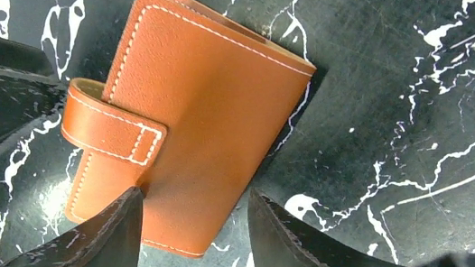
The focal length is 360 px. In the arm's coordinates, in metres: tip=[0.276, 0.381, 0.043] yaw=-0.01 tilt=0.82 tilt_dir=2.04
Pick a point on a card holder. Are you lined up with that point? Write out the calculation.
Card holder: pixel (195, 101)
Spot straight below the gripper: (200, 195)
Error right in the picture ≈ 0.006 m
Error up in the picture ≈ 0.041 m
Picture right, in the arm's axes = (cos(yaw), sin(yaw)) = (cos(-0.01), sin(-0.01)) = (1.000, -0.010)
Picture up, in the arm's axes = (-sin(yaw), cos(yaw)) = (0.010, 1.000)
Move = error right · picture right + error up · picture up = 0.006 · (1.000, -0.010) + 0.041 · (0.010, 1.000) = (0.006, 0.041) m
Target = tip + move = (0.276, 0.381) + (0.006, 0.041) = (0.282, 0.422) m
Length of the move = √(0.006² + 0.041²) = 0.041 m
Lined up (within 0.02 m)? 0.041 ≥ 0.02, so no
